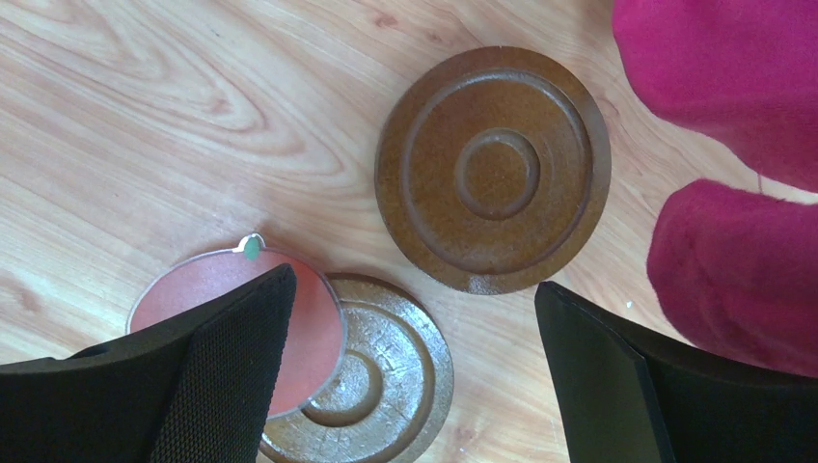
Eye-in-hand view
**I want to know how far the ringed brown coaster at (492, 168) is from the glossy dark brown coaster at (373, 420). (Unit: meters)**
0.134

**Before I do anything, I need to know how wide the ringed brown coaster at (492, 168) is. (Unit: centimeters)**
11.0

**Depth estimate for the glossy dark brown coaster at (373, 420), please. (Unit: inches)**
8.0

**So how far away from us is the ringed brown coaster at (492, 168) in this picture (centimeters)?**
19.0

